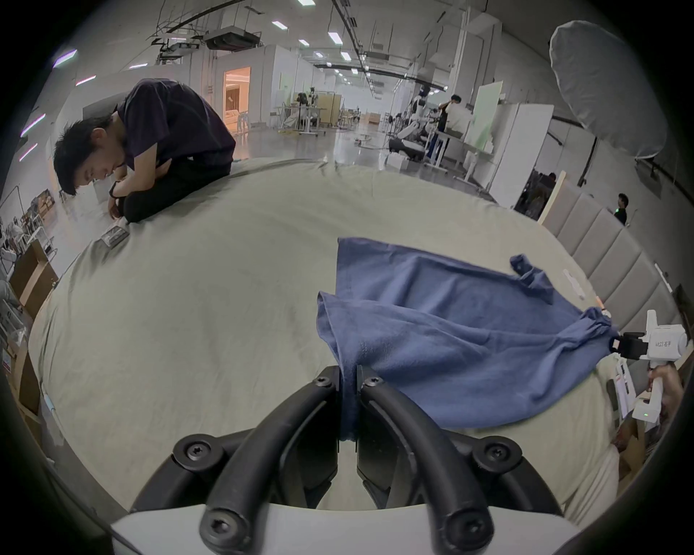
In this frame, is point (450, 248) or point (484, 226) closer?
point (450, 248)

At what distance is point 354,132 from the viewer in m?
4.884

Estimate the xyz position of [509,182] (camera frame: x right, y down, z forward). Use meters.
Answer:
(2.325, -1.370, 2.129)

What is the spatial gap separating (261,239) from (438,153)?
14.579 feet

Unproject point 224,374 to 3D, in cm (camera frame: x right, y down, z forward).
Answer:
(-13.9, 10.8, 19.0)

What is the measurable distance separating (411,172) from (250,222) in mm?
2964

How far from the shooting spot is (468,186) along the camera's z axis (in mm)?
2943

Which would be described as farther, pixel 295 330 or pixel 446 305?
pixel 446 305

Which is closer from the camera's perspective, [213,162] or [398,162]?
[213,162]

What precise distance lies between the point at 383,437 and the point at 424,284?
0.294m

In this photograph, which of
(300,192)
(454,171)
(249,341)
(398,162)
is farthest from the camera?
(454,171)

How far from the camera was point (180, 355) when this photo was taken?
0.189m

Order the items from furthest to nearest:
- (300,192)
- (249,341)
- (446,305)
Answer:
(300,192), (446,305), (249,341)

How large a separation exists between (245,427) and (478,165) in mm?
4621

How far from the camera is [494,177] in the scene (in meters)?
2.563

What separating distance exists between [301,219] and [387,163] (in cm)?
299.0

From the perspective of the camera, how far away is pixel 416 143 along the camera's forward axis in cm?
319.2

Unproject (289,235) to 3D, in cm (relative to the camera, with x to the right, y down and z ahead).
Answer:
(-11.3, -8.5, 38.6)

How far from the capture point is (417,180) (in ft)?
2.643

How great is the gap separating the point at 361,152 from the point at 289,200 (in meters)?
3.580

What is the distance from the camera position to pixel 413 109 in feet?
9.248

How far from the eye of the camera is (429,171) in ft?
9.994

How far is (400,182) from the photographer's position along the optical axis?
73.4 centimetres
